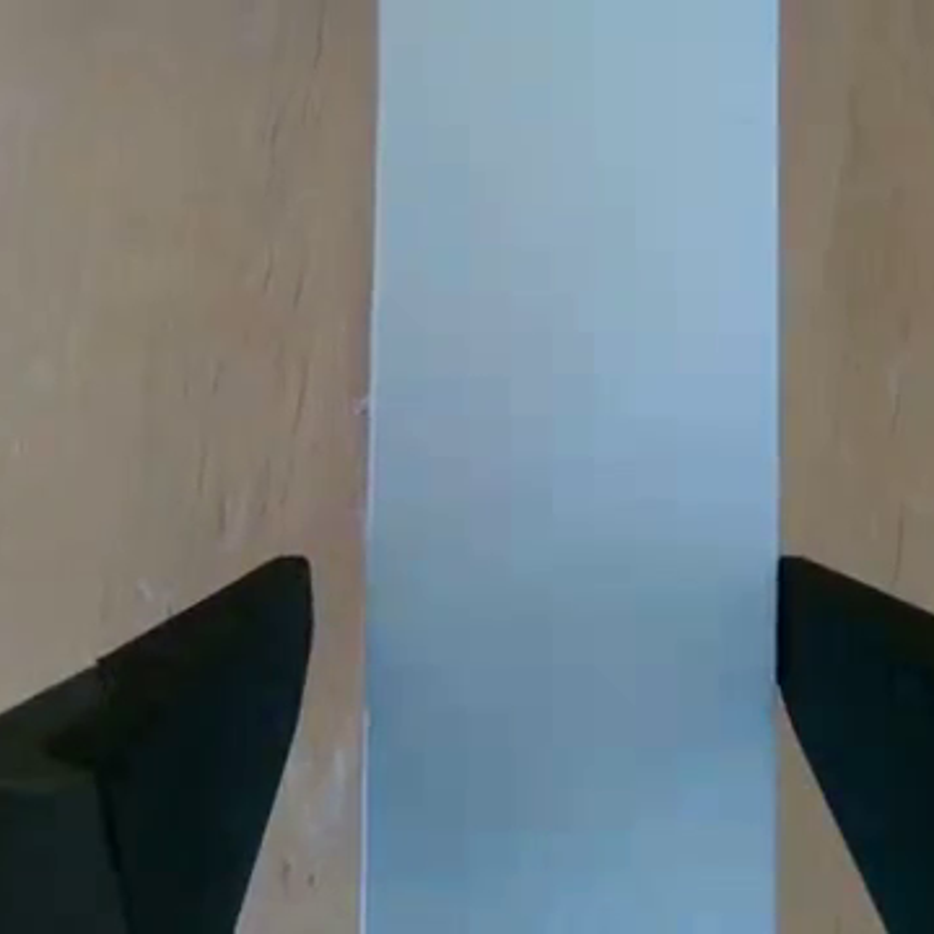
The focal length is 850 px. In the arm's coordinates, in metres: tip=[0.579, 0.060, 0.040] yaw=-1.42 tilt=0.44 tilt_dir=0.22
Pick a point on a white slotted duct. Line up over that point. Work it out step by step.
White slotted duct: pixel (577, 468)
Spot straight below the gripper: (543, 613)
Error right in the image: about 0.004 m
Error up in the image: about 0.018 m
Image right, in the arm's axes = (cos(yaw), sin(yaw)) = (cos(-1.42), sin(-1.42)) = (0.150, -0.989)
Image up, in the arm's axes = (-sin(yaw), cos(yaw)) = (0.989, 0.150)
Move = error right * image right + error up * image up = 0.004 * (0.150, -0.989) + 0.018 * (0.989, 0.150) = (0.018, -0.001) m
Target = tip + move = (0.579, 0.060) + (0.018, -0.001) = (0.597, 0.059) m
Length of the move = sqrt(0.018^2 + (-0.001)^2) = 0.018 m
Lined up to begin with (within 0.02 m)? 0.018 < 0.02, so yes
